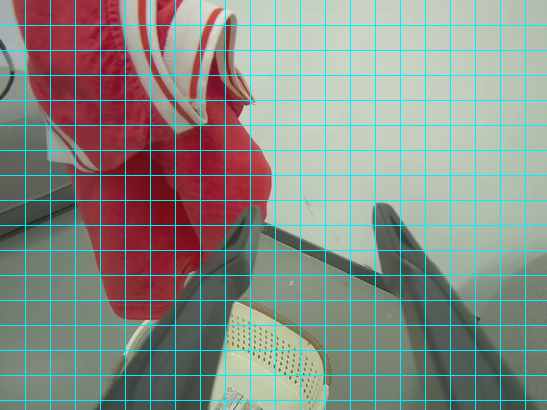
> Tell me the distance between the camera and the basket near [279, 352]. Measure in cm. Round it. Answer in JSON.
{"estimate_cm": 50}
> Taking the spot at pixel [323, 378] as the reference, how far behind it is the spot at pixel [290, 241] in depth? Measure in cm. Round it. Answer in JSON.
{"estimate_cm": 42}
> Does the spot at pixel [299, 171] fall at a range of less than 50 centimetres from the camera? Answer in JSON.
{"estimate": false}
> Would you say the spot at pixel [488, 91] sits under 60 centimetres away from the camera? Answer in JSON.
{"estimate": true}
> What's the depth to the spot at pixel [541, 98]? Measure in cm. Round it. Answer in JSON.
{"estimate_cm": 33}
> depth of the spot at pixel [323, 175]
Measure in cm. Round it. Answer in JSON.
{"estimate_cm": 63}
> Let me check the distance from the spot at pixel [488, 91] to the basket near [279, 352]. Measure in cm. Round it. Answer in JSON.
{"estimate_cm": 54}
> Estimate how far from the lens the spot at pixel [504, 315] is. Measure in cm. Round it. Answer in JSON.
{"estimate_cm": 35}
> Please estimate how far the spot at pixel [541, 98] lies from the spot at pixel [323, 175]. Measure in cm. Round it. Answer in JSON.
{"estimate_cm": 39}
